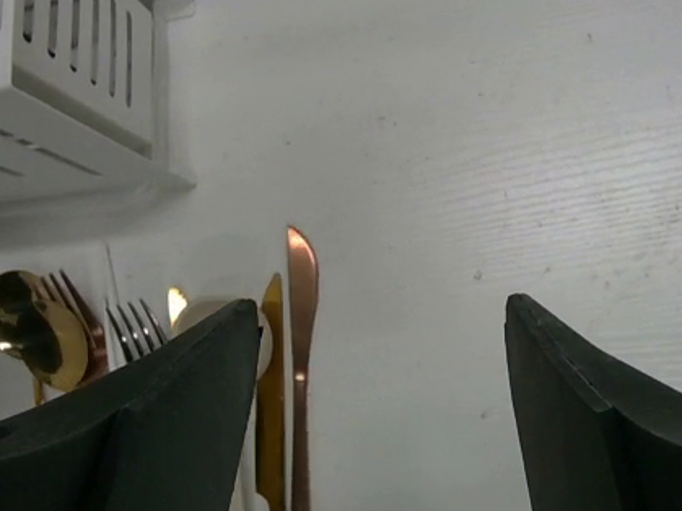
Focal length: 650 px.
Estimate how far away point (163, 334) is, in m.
0.328
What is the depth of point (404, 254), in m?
0.313
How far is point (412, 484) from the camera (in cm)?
29.3
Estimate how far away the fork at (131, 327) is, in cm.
35.6
